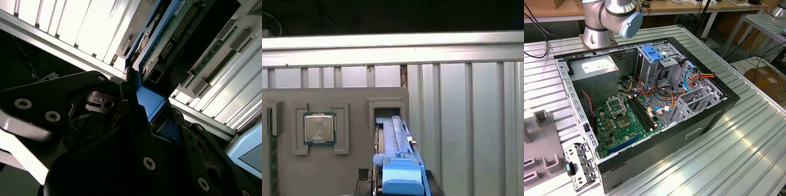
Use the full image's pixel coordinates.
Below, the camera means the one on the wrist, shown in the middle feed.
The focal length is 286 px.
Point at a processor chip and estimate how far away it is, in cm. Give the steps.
Location: (318, 128)
Opposite edges: (303, 128), (335, 128)
Size in the image = 335 - 303 = 32 px
True size: about 3.6 cm
Distance from the camera = focal length * true size / size in the image = 286 * 3.6 / 32 = 32.2 cm
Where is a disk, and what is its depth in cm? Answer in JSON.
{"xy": [393, 135], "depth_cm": 20.6}
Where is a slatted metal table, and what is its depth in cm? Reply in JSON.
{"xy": [509, 133], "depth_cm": 35.4}
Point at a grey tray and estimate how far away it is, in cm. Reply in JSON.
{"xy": [323, 183], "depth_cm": 33.7}
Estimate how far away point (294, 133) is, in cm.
32.5
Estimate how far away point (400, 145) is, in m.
0.182
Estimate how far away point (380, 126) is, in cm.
24.1
